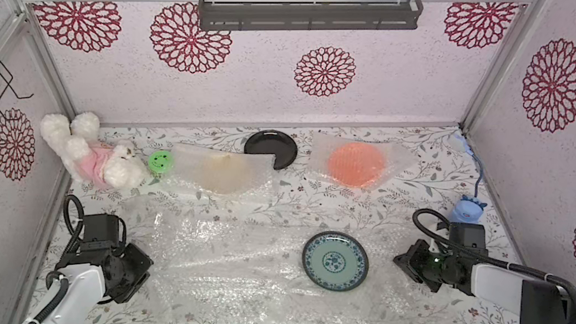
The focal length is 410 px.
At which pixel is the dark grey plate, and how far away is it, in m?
(269, 141), 1.180 m
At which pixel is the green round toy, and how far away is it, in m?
(161, 161), 1.091 m
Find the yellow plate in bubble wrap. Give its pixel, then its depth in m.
(211, 171), 1.097 m
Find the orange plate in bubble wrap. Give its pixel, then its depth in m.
(362, 161), 1.108 m
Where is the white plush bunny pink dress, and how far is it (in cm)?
(86, 157), 99.6 cm
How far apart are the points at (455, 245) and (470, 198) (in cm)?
21.7
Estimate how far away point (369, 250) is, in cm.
96.7
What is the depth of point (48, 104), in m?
1.151
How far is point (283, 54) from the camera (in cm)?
109.7
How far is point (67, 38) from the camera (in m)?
1.046
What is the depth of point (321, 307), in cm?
88.8
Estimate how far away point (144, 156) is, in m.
1.161
